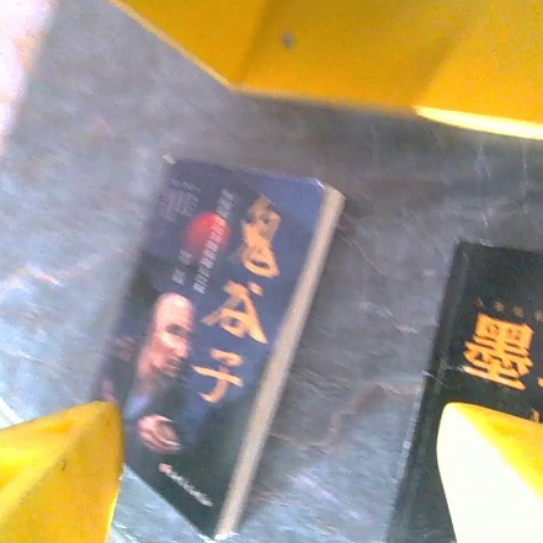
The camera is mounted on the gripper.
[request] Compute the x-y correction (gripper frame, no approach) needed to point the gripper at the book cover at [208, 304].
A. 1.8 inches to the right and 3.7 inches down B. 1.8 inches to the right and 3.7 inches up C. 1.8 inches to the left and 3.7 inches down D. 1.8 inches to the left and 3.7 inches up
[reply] C.
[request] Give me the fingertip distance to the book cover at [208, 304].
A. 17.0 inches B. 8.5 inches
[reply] B.
